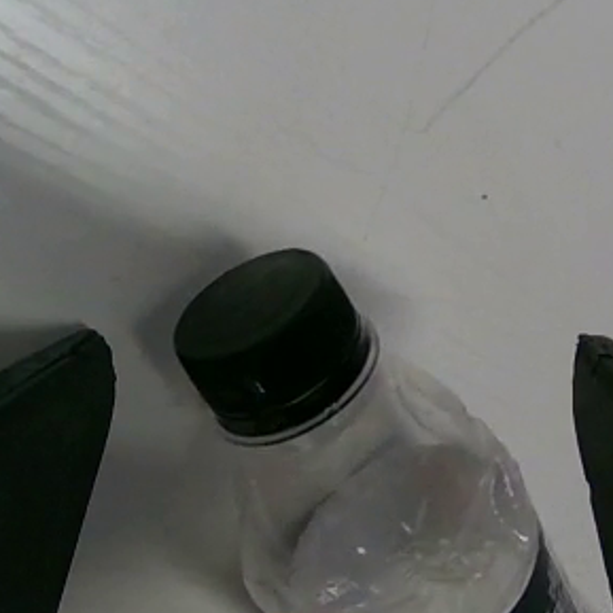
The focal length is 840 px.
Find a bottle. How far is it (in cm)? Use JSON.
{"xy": [399, 567], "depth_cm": 13.9}
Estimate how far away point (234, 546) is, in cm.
18.2
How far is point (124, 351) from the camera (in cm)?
15.6
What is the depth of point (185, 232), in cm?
15.8
